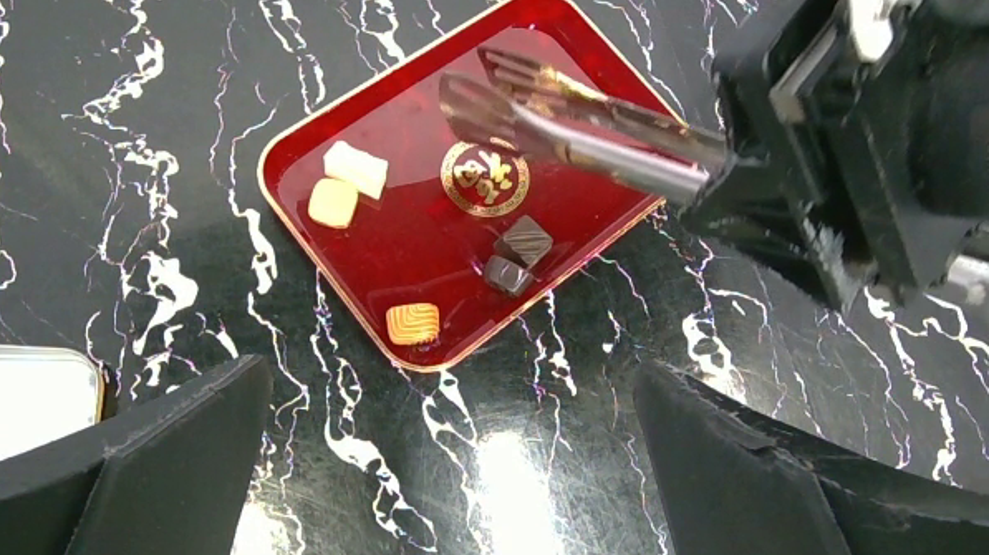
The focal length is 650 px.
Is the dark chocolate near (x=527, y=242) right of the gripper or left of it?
Right, judging by the image.
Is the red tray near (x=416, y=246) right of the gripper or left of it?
Left, judging by the image.
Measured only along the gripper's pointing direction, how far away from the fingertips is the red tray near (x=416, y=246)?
The red tray near (x=416, y=246) is 0.189 metres ahead.
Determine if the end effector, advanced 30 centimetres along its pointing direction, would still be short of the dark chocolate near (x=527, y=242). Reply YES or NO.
NO.
